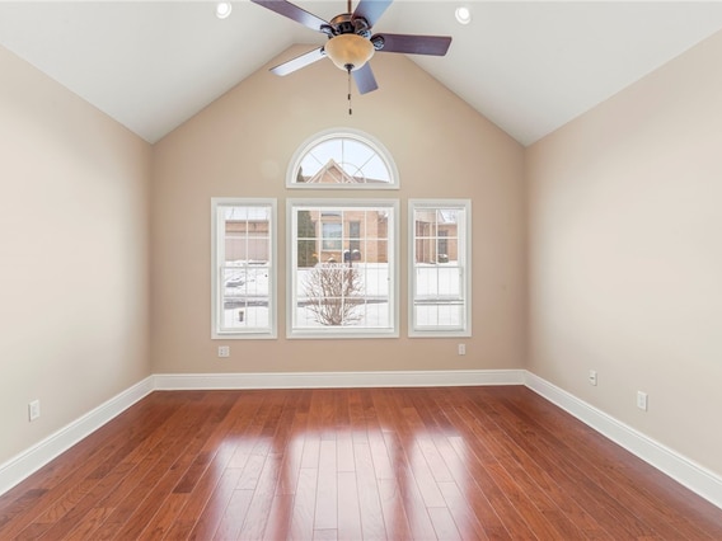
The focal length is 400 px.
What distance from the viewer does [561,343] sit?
13.3 ft

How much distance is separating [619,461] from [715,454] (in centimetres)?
58

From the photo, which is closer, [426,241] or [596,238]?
[596,238]

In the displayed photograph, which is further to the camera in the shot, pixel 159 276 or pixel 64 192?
pixel 159 276

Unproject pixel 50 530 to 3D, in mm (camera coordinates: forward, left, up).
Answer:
(2064, 1627, -1361)

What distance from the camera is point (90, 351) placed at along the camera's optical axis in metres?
3.32

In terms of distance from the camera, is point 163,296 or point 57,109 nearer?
point 57,109

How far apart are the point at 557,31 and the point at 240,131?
3.18 m

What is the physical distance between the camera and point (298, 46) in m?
4.58

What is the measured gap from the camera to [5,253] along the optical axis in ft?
8.00

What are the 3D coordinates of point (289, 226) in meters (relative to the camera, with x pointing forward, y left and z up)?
(4.53, 0.82, 0.50)

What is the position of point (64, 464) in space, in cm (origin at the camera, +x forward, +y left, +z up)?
(277, 208, -136)

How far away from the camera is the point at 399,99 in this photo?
4615 millimetres

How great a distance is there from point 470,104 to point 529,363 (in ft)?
10.0

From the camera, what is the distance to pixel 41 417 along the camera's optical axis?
275 cm

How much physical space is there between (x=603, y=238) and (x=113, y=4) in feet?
13.4

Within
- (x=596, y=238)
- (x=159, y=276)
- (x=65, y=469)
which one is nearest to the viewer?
(x=65, y=469)

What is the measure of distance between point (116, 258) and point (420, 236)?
3.16 metres

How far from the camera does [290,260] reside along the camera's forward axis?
14.9 feet

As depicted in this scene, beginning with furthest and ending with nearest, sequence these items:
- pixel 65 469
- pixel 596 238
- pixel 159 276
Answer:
pixel 159 276
pixel 596 238
pixel 65 469

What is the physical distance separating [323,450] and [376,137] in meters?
3.33

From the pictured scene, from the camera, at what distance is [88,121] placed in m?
3.28

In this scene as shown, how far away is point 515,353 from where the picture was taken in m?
4.72
